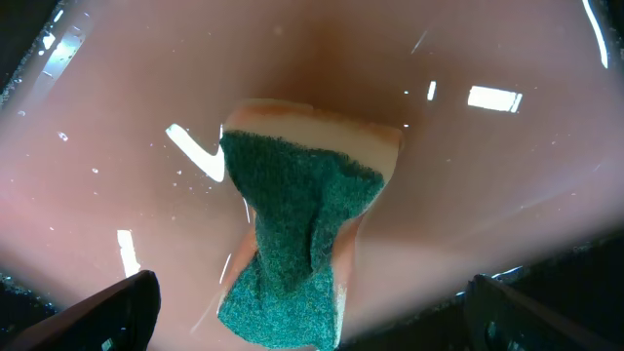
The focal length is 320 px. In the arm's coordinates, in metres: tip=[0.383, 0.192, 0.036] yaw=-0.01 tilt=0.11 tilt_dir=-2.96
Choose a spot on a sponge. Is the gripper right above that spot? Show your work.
Sponge: pixel (292, 243)
Spot straight below the gripper: (312, 270)
Gap right in the image ≈ -0.006 m
Gap up in the image ≈ 0.010 m
Image right, in the arm's axes = (cos(yaw), sin(yaw)) = (cos(-0.01), sin(-0.01)) = (1.000, -0.010)
Image up, in the arm's axes = (-sin(yaw), cos(yaw)) = (0.010, 1.000)
Move = gap right × image right + gap up × image up = -0.006 × (1.000, -0.010) + 0.010 × (0.010, 1.000) = (-0.006, 0.010) m
New position = tip + move = (0.383, 0.192) + (-0.006, 0.010) = (0.377, 0.202) m
Length of the move = √((-0.006)² + 0.010²) = 0.012 m
Lined up (within 0.02 m)? 0.012 < 0.02, so yes
